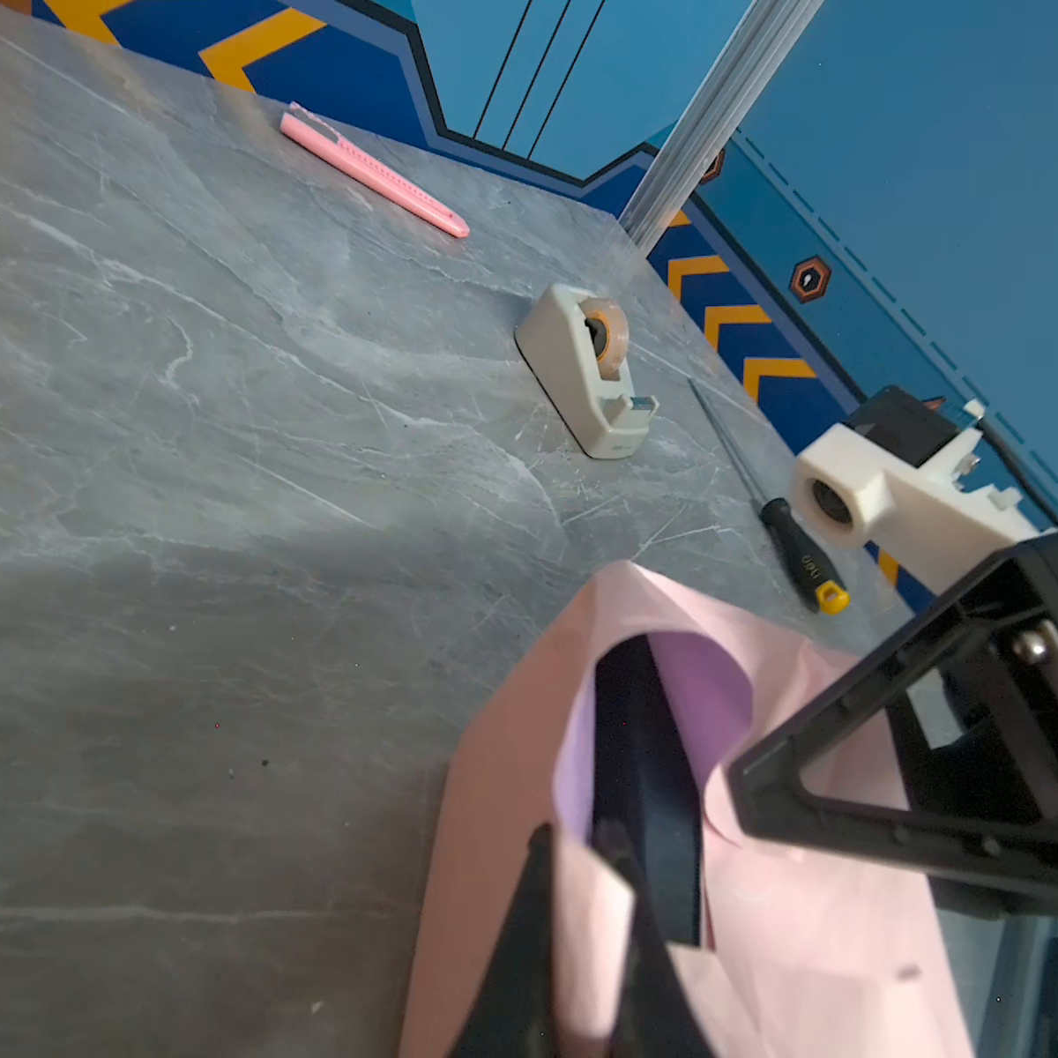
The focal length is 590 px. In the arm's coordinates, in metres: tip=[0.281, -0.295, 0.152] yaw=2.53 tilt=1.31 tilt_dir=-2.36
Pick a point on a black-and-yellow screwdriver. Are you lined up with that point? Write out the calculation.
Black-and-yellow screwdriver: at (810, 570)
Where the gripper would land if lowered vertically: (315, 1001)
Offset right in the picture ≈ 0.291 m
Offset up in the picture ≈ 0.268 m
Picture right, in the arm's axes = (cos(yaw), sin(yaw)) = (cos(2.53), sin(2.53)) = (-0.819, 0.574)
Picture up, in the arm's axes = (-sin(yaw), cos(yaw)) = (-0.574, -0.819)
Move = offset right × picture right + offset up × picture up = 0.291 × (-0.819, 0.574) + 0.268 × (-0.574, -0.819) = (-0.392, -0.052) m
Goal = tip + move = (0.281, -0.295) + (-0.392, -0.052) = (-0.111, -0.347) m
Length of the move = √((-0.392)² + (-0.052)²) = 0.395 m
Lined up (within 0.02 m)? 0.395 ≥ 0.02, so no
